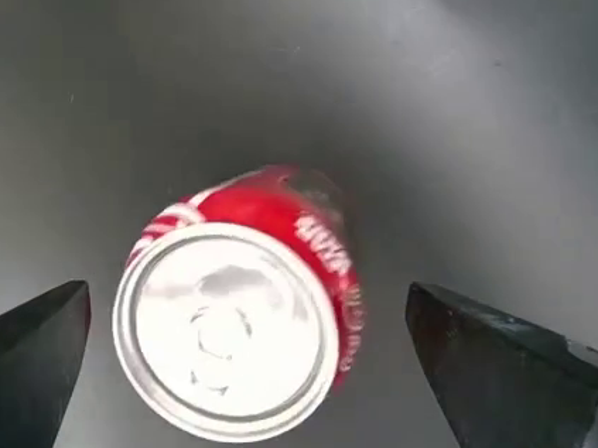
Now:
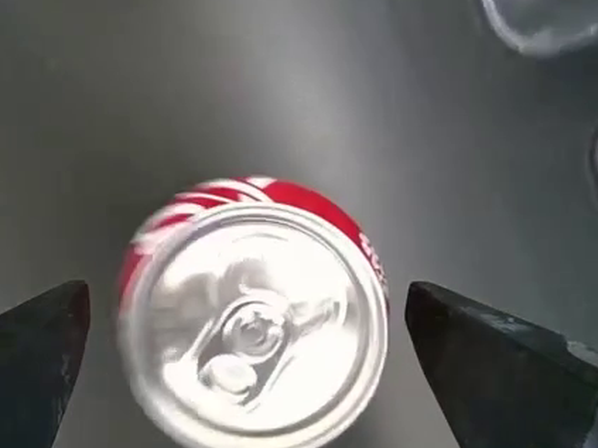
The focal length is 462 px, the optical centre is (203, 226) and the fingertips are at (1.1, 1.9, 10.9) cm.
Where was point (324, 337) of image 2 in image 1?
[283, 338]
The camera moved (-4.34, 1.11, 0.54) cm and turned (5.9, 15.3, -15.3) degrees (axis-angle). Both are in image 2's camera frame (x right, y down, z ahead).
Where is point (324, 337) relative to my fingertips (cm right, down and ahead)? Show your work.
Match in image 1: (283, 338)
Lens distortion: small
Corrected for the turn = (283, 338) rotated by (-5.9, -15.3, 15.3) degrees = (121, 391)
Shift in x = 121 - 324 = -203 px
Pixels from centre = 121 - 203 = -82 px
Depth = (focal length * move right - pixels from centre * move ahead) / shift = (462 * (-4.34) - (-82) * 0.54) / (-203) = (-2005.08 - (-44.28)) / (-203) = -1960.8 / (-203) = 9.7 cm
Right of the camera = (x - centre x) * depth / focal length = (324 - 203) * 9.7 / 462 = 2.5 cm
Down from the camera = (y - centre y) * depth / focal length = (337 - 226) * 9.7 / 462 = 2.3 cm
Offset = (right, down, depth) - fingertips = (2.5, 2.3, 9.7) - (1.1, 1.9, 10.9) = (1.4, 0.4, -1.2) cm
Between the fingers? yes
